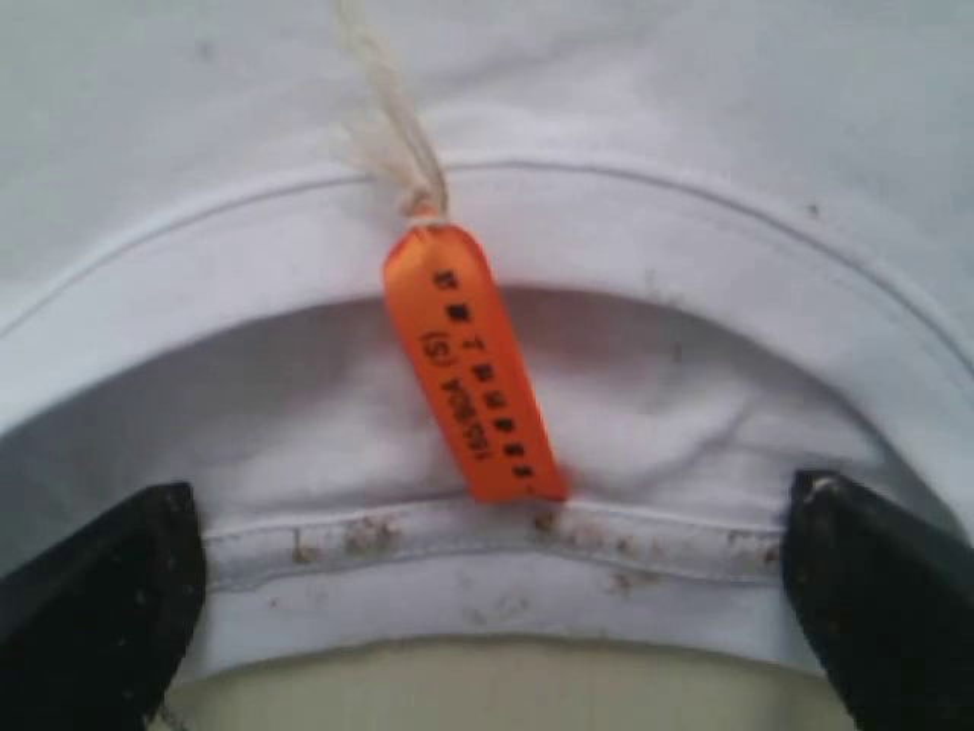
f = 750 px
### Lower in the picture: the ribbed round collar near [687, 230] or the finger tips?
The finger tips

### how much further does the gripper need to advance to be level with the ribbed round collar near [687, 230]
1.0 centimetres

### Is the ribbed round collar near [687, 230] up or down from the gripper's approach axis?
Up

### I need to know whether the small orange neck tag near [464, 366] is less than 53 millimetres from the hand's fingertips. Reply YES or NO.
YES

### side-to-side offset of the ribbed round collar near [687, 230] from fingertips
Right 2.9 centimetres

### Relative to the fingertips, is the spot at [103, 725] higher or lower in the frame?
Lower

